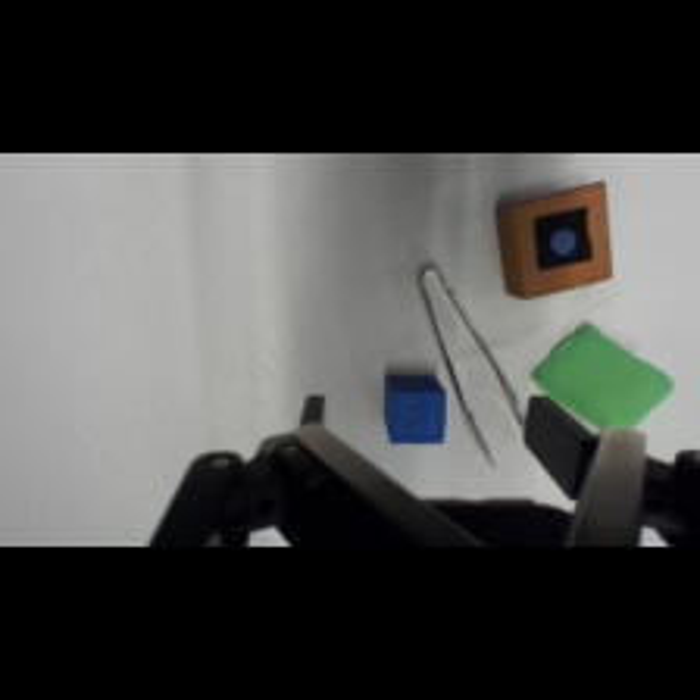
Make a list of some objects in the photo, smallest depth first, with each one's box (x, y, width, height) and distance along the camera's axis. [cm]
- brown wooden box: [497, 184, 115, 116], 36.2 cm
- blue cube: [384, 375, 63, 69], 38.2 cm
- green cloth: [534, 325, 141, 103], 40.0 cm

